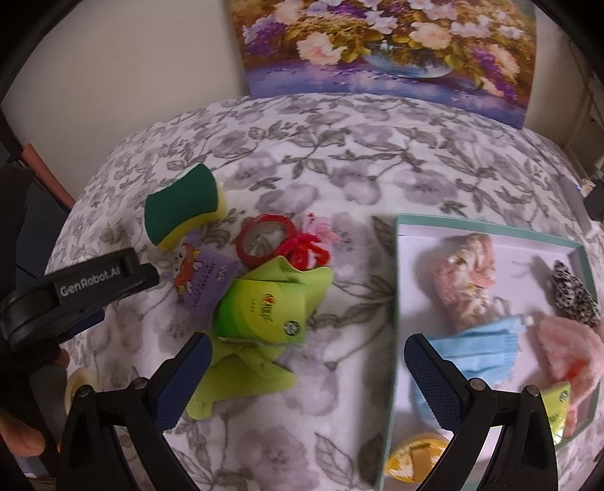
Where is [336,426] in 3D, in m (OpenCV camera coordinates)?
(0.023, 0.123, 0.146)

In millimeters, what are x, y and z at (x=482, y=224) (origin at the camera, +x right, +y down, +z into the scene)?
(162, -38, 166)

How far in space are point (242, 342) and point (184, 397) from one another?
3.37 inches

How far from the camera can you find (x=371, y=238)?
0.209 metres

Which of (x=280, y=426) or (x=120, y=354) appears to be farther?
(x=120, y=354)

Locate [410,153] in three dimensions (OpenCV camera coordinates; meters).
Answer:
(0.135, -0.146, 0.253)

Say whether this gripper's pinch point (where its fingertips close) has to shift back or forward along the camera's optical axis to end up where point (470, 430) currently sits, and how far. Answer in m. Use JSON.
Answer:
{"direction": "back", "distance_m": 0.088}

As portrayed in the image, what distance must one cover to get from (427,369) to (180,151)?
45.6 cm

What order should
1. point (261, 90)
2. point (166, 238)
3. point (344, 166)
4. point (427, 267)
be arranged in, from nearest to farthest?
point (427, 267) → point (166, 238) → point (344, 166) → point (261, 90)

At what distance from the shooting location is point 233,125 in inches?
13.48

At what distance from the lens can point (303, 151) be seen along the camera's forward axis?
10.76 inches

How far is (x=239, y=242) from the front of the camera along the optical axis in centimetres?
21.2

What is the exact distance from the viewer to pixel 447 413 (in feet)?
0.199

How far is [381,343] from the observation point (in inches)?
6.67

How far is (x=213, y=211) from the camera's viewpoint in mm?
223

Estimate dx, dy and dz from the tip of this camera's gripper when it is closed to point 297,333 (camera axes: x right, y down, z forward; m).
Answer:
(-0.007, 0.010, 0.026)

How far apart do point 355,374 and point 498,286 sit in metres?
0.159

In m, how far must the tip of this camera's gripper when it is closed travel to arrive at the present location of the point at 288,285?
0.053

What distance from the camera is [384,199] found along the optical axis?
22.6cm

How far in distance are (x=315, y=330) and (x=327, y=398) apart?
56mm

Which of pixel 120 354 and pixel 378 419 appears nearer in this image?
pixel 378 419

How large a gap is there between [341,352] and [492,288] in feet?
0.510

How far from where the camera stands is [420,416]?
0.443 ft

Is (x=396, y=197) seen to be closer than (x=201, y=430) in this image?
No

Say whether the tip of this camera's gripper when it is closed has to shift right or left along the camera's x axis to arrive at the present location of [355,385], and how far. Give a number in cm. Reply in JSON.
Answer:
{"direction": "right", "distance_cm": 3.7}

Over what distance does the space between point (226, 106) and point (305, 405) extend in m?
0.538

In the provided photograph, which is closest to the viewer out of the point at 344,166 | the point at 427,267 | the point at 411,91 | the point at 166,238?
the point at 427,267
